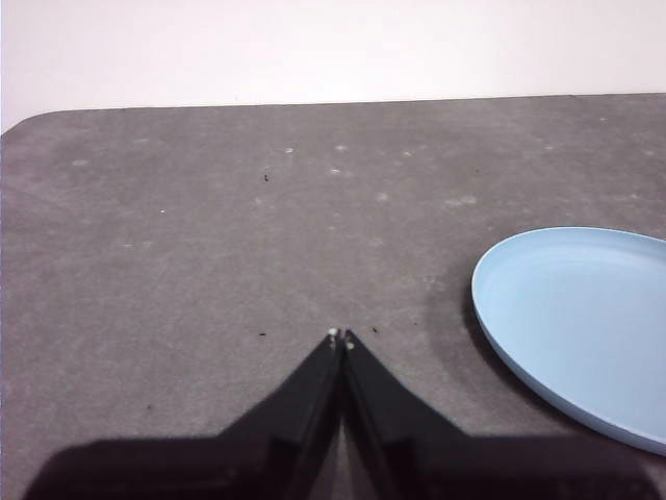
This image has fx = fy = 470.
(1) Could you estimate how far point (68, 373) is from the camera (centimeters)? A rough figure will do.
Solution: I'd say 27 cm.
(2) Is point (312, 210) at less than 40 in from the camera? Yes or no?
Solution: yes
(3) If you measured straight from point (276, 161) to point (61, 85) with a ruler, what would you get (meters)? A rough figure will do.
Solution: Estimated: 0.37 m.
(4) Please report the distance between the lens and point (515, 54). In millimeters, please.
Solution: Its depth is about 724 mm.
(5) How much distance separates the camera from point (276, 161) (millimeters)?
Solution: It's about 534 mm away.
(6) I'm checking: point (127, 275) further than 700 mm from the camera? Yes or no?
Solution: no
